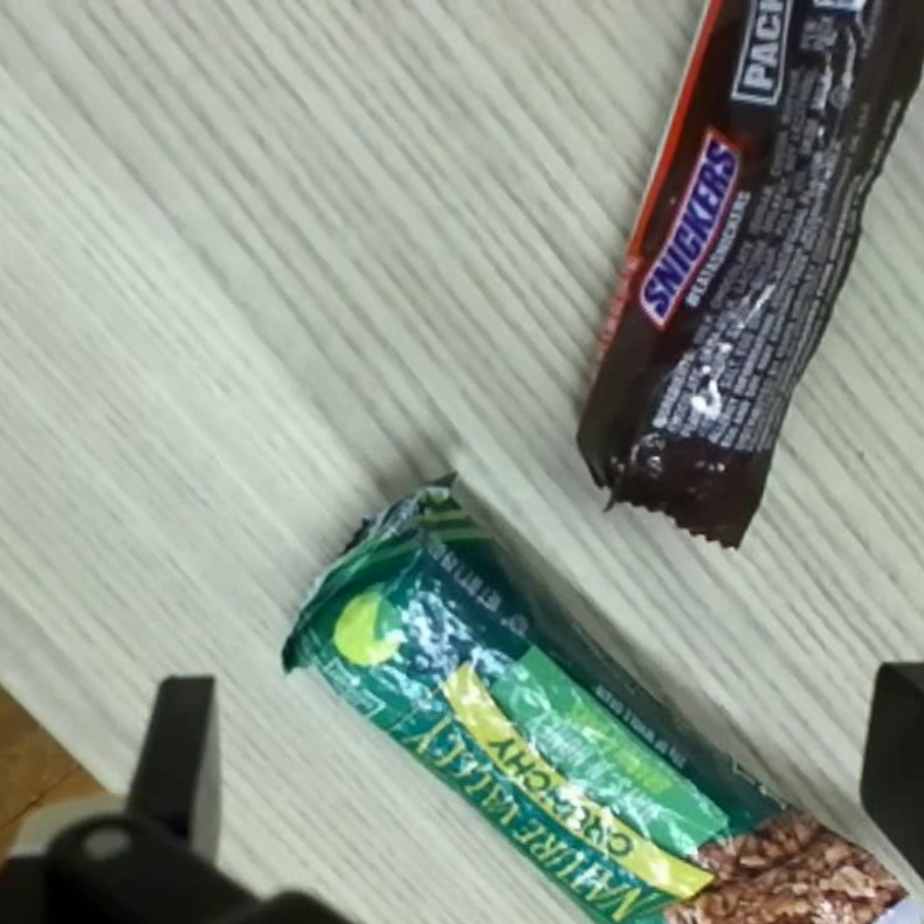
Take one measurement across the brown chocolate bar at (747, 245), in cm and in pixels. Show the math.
True size ~ 3.6 cm
Endpoints: (640, 211), (847, 278)
Size in the image = sqrt((847 - 640)**2 + (278 - 211)**2) = 218 px
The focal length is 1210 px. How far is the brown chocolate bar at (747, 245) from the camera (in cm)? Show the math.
Depth = focal length * true size / size in the image = 1210 * 3.6 / 218 = 20.0 cm
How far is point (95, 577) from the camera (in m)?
0.257
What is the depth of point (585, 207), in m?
0.219
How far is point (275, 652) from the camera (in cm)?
25.8
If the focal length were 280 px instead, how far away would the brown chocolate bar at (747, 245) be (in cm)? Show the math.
Depth = focal length * true size / size in the image = 280 * 3.6 / 218 = 4.6 cm
